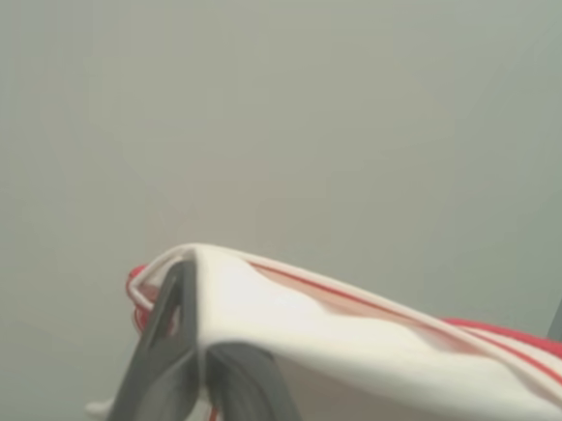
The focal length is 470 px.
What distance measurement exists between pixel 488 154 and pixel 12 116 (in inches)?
19.08

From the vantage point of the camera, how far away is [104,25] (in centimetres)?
41.7

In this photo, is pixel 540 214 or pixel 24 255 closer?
pixel 24 255

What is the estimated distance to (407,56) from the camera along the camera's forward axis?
499 millimetres

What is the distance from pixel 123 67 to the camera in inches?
16.80

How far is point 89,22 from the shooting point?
0.413 m

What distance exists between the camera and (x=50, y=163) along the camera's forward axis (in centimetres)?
42.5

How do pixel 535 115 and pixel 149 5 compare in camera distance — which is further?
pixel 535 115

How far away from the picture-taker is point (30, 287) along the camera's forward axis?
1.441 feet

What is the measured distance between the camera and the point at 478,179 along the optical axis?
0.551 metres

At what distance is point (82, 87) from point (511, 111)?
437 mm

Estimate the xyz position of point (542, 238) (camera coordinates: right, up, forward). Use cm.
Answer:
(29.6, -3.4, 58.9)

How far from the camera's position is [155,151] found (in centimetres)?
45.2

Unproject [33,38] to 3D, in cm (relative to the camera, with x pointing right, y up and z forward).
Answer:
(-21.9, 15.5, 40.3)

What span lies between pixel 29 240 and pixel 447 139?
0.437 m

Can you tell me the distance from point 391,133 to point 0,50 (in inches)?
15.02

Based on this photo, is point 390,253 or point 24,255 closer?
point 24,255

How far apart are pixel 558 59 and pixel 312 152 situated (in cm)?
28.0

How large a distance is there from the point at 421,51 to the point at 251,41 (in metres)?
0.171

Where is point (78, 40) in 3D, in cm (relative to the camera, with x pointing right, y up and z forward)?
(-18.0, 15.4, 41.3)

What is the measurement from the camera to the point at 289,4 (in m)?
0.455
